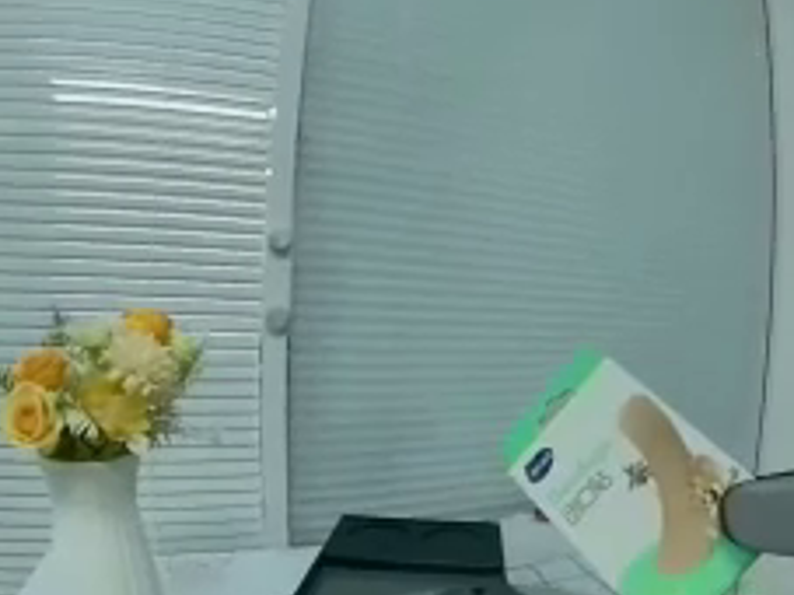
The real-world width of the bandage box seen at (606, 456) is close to 6.8 cm.
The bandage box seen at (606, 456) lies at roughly 21.3 cm from the camera.
